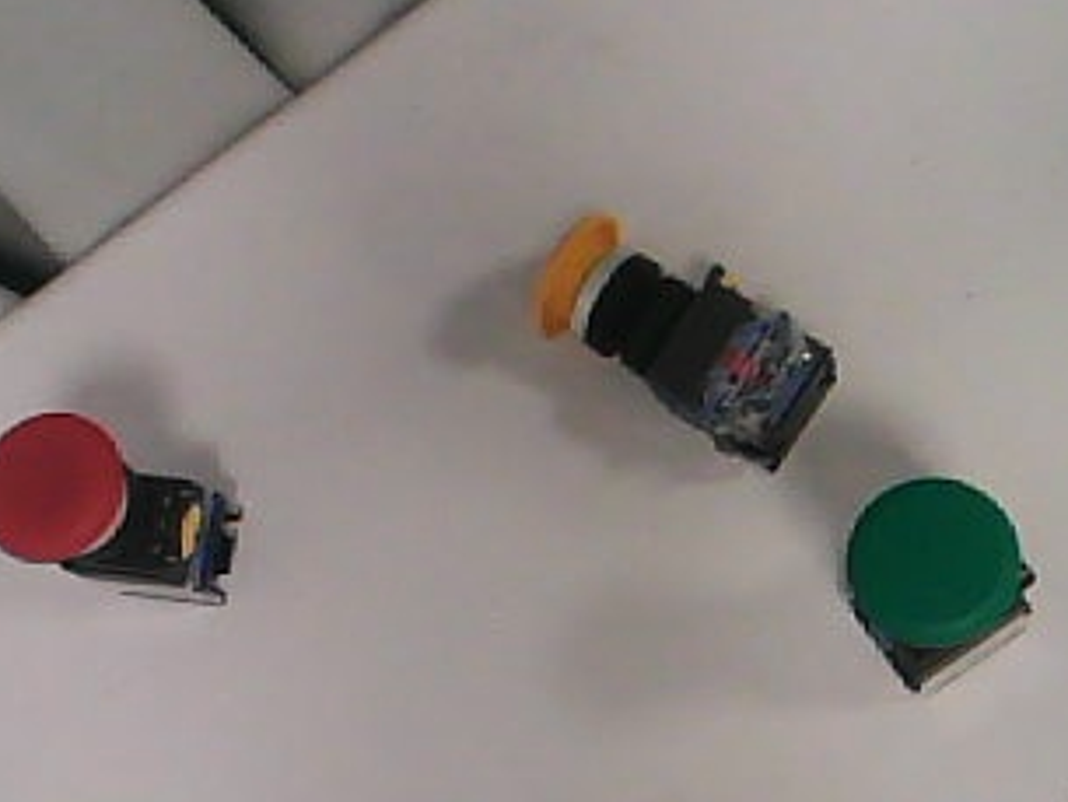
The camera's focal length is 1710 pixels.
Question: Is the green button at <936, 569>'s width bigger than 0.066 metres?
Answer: Nope.

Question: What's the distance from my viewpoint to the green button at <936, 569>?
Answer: 0.378 metres.

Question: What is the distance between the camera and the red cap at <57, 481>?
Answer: 0.425 metres.

